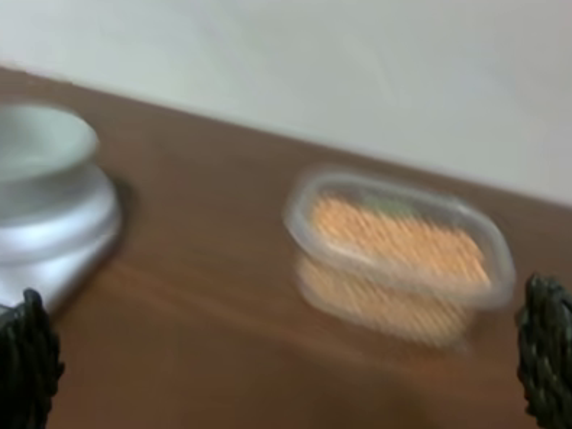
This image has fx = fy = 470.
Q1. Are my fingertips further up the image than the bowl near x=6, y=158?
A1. No

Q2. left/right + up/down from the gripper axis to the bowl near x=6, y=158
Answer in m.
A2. 0.225 metres to the left / 0.082 metres down

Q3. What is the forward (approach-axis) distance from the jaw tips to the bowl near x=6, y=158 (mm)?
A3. Roughly 282 millimetres

